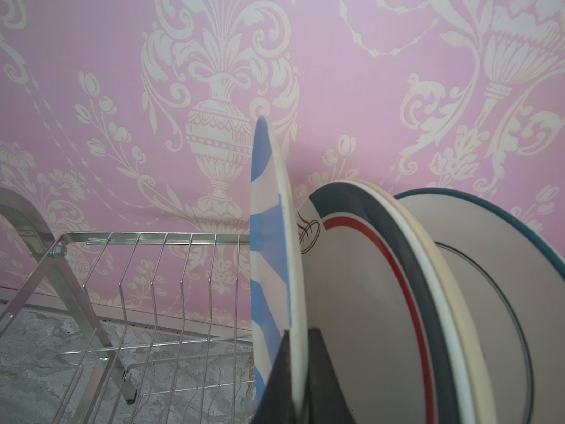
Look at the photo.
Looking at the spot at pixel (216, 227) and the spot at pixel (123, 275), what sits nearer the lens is the spot at pixel (216, 227).
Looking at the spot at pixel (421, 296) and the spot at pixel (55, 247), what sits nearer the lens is the spot at pixel (421, 296).
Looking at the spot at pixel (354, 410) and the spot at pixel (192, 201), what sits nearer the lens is the spot at pixel (354, 410).
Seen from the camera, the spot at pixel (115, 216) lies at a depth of 39.1 centimeters.
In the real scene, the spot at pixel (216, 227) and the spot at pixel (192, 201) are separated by 5.0 centimeters, point to point.
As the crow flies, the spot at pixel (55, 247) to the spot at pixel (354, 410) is 27.2 centimeters.
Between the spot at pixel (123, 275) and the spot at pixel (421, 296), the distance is 49.9 centimeters.
